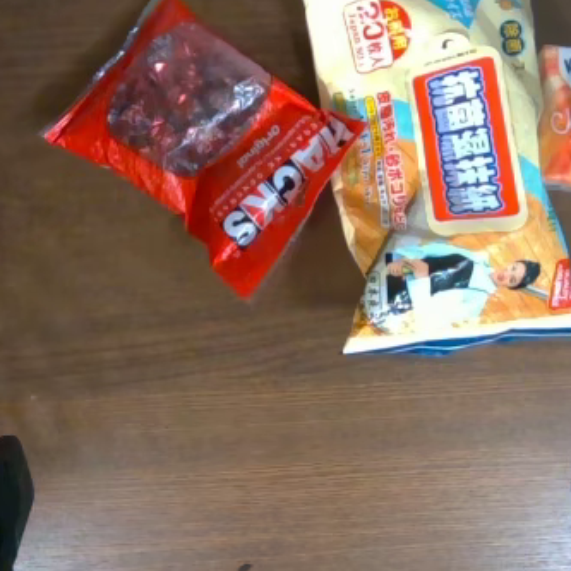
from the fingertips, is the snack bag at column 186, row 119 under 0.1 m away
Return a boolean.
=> false
